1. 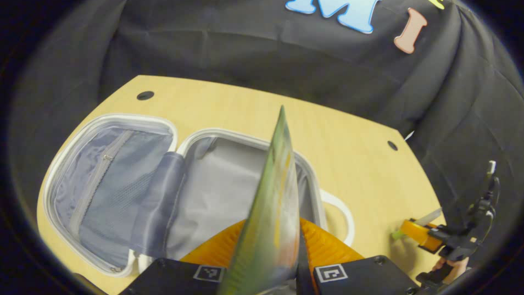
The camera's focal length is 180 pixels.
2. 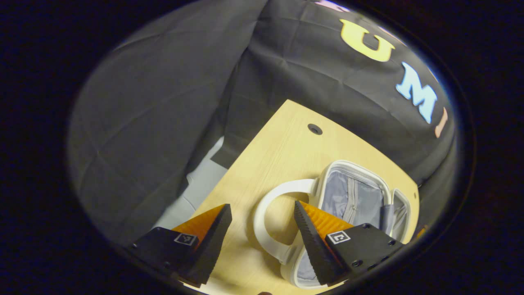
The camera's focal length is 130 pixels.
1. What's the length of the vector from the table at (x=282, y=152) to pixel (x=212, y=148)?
1007 millimeters
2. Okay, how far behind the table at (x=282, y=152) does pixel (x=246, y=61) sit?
400 millimeters
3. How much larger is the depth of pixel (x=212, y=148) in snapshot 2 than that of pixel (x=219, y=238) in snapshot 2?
1097 millimeters
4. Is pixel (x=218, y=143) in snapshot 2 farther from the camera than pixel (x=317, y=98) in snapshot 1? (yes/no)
yes
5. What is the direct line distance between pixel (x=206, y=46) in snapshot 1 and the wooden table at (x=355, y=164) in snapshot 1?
783 millimeters
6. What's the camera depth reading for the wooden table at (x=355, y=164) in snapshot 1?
443 millimeters
